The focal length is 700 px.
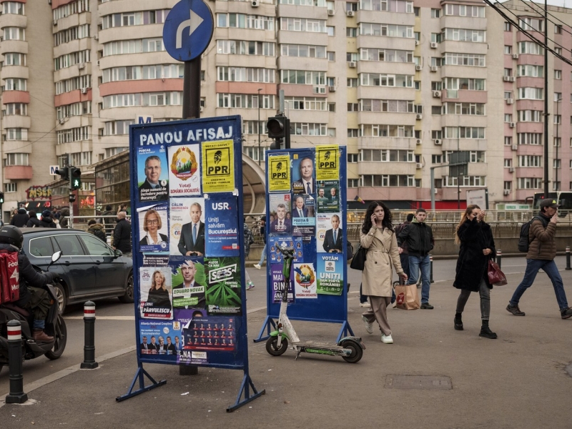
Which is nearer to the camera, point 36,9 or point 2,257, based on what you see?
point 2,257

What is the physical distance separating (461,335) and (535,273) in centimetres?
255

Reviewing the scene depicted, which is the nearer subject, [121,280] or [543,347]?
[543,347]

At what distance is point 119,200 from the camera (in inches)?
1257

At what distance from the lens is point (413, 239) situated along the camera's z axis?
12850 mm

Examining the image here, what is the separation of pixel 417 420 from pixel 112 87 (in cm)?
5677

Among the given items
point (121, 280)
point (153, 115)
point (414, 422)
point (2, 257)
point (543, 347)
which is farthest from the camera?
point (153, 115)

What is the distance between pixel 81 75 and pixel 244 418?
6255 centimetres

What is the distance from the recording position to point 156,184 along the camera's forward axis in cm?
635

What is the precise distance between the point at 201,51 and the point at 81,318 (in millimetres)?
6645

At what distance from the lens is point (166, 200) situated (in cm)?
631

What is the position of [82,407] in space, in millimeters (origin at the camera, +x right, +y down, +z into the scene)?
(-1794, 1706, 6114)

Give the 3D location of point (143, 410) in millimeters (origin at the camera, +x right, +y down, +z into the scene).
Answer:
(-1236, 1694, 6013)

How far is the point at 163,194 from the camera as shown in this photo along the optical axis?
6319 mm

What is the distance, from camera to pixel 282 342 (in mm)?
8164

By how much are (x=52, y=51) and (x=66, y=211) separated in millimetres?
41043

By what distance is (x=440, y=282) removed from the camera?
18.2 metres

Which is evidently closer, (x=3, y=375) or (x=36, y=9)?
(x=3, y=375)

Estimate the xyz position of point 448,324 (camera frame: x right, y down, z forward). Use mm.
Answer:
(2491, 1681, 10704)

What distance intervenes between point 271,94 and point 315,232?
52431 mm

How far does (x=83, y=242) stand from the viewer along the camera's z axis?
42.0 feet

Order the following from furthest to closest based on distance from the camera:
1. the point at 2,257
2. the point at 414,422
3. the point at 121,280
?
the point at 121,280, the point at 2,257, the point at 414,422

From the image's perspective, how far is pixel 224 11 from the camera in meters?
58.1
